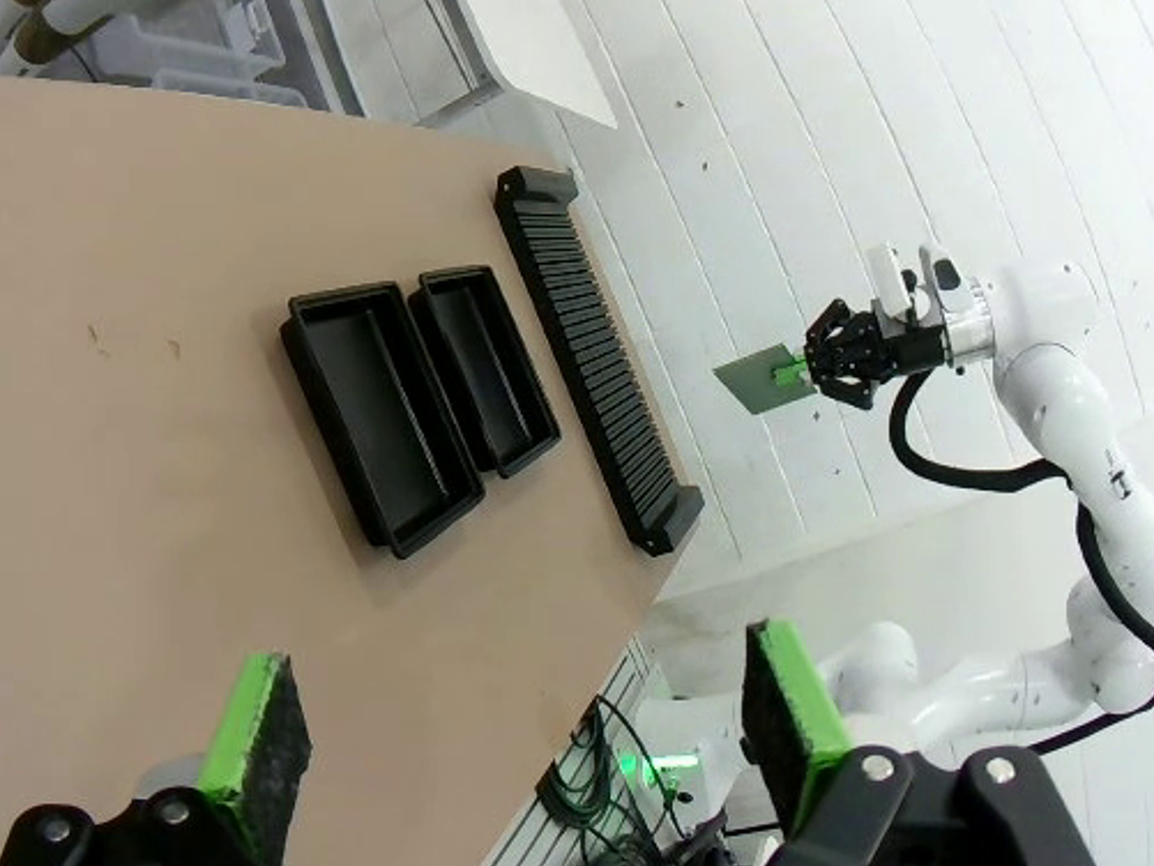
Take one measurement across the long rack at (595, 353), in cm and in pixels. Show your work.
True size ~ 48.4 cm
Edges: (522, 166), (676, 546)
Apparent size = sqrt((676 - 522)**2 + (546 - 166)**2) = 410 px
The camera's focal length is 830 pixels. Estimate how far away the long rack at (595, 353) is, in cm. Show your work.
Distance = focal length * true size / apparent size = 830 * 48.4 / 410 = 98.0 cm
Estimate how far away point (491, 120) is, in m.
2.319
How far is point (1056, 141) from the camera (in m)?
1.713
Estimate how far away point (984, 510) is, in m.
1.849
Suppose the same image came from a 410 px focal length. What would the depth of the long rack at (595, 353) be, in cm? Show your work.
Distance = focal length * true size / apparent size = 410 * 48.4 / 410 = 48.4 cm
